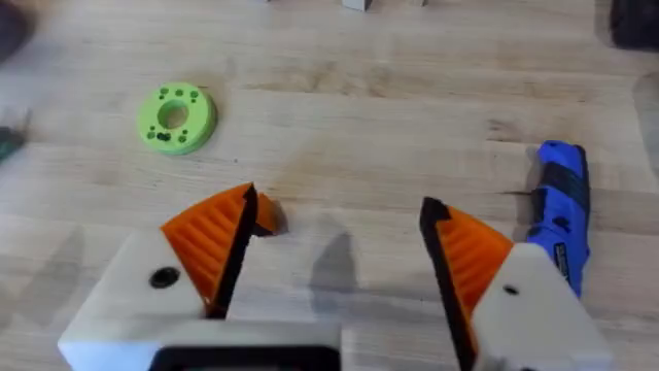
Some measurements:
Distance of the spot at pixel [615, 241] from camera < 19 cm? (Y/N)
N

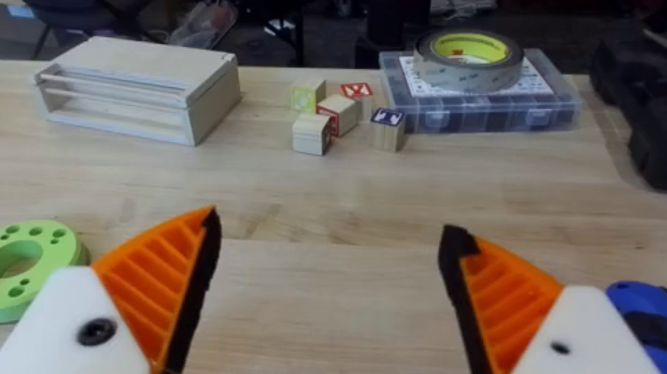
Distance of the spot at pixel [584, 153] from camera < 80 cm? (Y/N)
Y

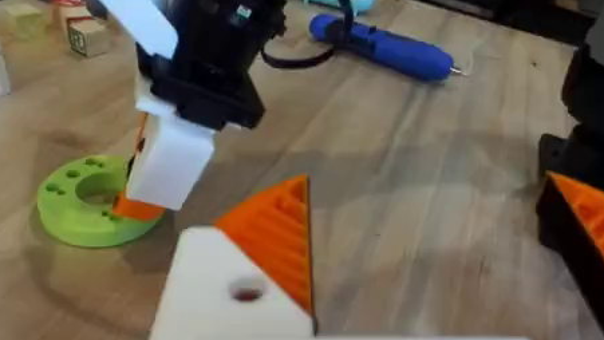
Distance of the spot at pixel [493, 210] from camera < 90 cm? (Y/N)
Y

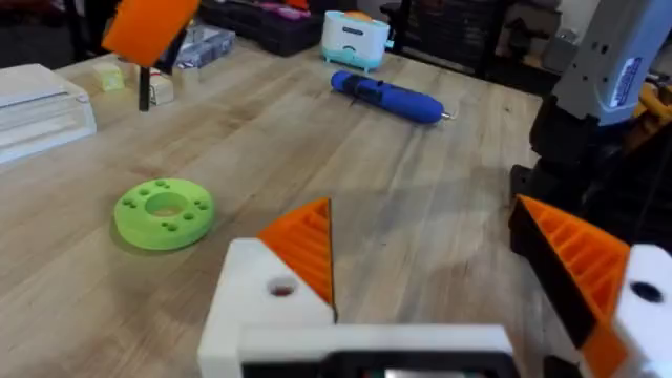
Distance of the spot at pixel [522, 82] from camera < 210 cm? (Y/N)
Y

